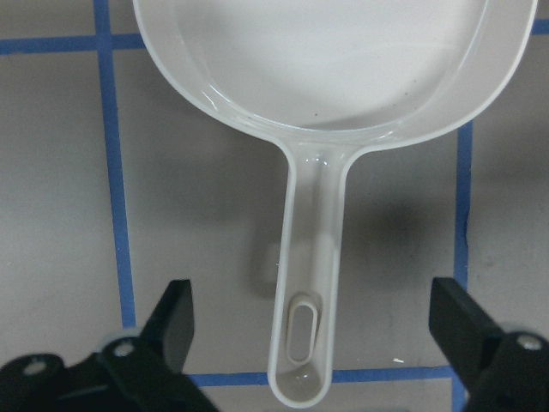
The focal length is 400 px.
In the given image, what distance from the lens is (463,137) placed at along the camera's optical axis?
0.276 metres

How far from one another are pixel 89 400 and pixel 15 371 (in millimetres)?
22

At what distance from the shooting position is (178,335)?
0.125 m

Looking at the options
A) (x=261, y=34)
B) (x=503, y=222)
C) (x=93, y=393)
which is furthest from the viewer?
(x=503, y=222)

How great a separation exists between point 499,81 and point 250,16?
15.6cm

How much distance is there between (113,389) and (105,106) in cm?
23.0

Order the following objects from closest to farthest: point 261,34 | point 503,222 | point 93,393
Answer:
point 93,393, point 261,34, point 503,222

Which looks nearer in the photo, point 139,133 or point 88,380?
point 88,380

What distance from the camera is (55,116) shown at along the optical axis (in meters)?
0.274

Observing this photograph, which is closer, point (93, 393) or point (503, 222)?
point (93, 393)

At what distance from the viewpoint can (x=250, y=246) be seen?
27.8cm

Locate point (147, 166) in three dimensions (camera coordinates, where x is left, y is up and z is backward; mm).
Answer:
(91, 27, -275)

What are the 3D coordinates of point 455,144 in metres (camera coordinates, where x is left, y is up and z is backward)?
(-0.123, 0.042, -0.276)

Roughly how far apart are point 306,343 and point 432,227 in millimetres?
120

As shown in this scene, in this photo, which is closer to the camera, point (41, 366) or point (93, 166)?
point (41, 366)

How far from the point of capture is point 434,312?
144mm

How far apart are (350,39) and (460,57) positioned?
7.1cm

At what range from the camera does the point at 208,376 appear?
0.280 m

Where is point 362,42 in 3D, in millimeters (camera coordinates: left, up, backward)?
(-55, 107, -260)

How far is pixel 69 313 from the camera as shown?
0.278 meters

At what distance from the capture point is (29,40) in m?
0.271

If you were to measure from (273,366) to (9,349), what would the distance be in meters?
0.196

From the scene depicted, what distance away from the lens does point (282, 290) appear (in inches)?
8.72
